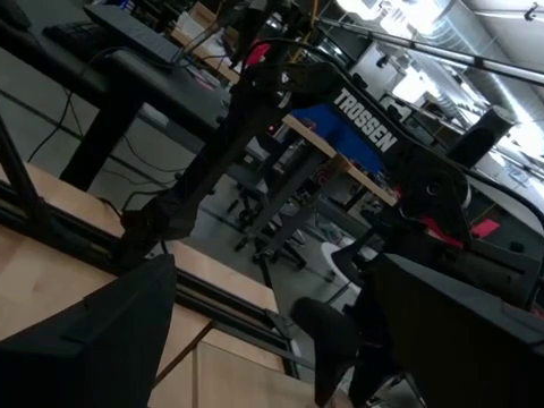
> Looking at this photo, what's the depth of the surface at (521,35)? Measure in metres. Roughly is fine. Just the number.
4.5
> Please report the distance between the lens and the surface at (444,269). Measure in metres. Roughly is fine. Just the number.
0.4
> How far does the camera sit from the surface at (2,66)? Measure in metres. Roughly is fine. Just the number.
2.4
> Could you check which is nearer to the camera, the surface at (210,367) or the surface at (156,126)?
surface at (210,367)
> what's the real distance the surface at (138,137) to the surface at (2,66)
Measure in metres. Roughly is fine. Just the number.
1.0
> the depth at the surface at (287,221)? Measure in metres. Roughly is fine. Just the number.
2.7
